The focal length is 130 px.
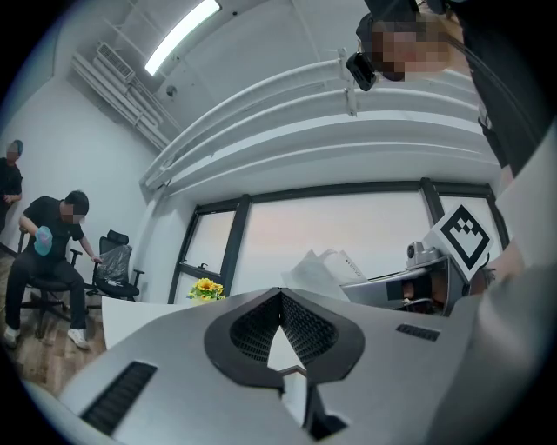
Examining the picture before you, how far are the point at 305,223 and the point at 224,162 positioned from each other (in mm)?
1045

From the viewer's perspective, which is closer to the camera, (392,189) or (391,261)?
(391,261)

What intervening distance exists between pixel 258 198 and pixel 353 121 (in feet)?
3.569

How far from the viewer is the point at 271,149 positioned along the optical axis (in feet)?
3.510

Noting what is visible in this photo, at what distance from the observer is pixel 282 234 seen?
3.679ft

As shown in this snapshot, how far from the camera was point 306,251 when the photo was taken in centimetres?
97.7

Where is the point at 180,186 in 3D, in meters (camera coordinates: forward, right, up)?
(1.723, -1.532, 0.566)

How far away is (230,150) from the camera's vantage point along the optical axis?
3.889ft

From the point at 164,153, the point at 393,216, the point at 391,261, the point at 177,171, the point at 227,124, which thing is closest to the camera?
the point at 391,261

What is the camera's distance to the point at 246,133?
0.908m

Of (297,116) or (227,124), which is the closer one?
(297,116)

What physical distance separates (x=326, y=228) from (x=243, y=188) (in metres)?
0.890

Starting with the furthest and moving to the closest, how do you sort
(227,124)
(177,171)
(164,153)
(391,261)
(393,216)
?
(227,124), (177,171), (164,153), (393,216), (391,261)

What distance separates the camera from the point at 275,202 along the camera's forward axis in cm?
129.4

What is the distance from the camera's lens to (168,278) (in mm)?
1305

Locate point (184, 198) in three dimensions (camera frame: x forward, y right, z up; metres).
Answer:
(1.586, -1.328, 0.338)

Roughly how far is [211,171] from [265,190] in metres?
0.725

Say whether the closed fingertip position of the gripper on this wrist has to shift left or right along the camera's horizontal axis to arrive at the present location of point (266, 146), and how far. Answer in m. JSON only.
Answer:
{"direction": "left", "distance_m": 0.118}

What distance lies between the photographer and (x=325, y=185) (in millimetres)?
1085

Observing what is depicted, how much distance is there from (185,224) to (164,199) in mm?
989

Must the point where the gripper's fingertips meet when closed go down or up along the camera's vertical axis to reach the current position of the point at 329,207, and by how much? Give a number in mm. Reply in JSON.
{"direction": "up", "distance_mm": 182}

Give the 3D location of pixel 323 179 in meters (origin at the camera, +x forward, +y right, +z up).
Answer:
(1.020, 0.360, 0.356)

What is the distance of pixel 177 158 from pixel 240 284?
2.582 metres

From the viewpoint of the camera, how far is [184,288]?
130.6 centimetres

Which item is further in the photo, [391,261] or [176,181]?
[176,181]

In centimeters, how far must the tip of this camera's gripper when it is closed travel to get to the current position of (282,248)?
97.2

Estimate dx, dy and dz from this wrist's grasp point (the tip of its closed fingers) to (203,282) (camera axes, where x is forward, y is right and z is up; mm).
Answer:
(526, -432, -283)
